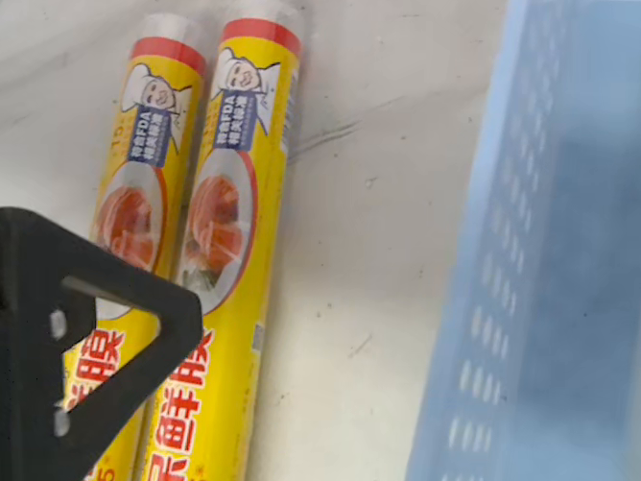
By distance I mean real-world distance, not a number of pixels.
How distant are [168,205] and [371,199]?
0.316 ft

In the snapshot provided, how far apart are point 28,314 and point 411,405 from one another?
0.158m

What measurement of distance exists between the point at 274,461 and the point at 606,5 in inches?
8.88

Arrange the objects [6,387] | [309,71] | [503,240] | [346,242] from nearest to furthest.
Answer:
[6,387] → [503,240] → [346,242] → [309,71]

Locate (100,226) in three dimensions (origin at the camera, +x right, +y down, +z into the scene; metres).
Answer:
(-0.103, -0.007, 0.297)

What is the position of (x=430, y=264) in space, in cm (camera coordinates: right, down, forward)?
(4.5, 0.8, 27.3)

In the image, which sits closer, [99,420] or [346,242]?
[99,420]

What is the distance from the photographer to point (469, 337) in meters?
0.187

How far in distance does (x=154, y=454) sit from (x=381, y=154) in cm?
15.2

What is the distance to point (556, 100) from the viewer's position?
26.0cm

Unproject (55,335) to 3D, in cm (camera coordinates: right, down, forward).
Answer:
(-6.6, 2.1, 15.9)

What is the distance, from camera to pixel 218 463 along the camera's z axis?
0.251m

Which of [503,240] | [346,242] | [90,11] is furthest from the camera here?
[90,11]

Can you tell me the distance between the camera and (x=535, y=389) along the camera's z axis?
24.4 centimetres

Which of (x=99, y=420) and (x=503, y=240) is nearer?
(x=99, y=420)

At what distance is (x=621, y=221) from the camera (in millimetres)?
249

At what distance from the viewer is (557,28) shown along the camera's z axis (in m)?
0.242

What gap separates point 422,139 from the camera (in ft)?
0.949

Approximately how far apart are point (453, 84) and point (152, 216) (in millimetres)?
150

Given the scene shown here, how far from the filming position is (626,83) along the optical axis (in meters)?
0.261

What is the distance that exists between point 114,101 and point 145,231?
0.355 ft

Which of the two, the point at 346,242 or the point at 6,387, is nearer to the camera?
the point at 6,387

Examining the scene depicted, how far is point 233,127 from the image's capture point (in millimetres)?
285
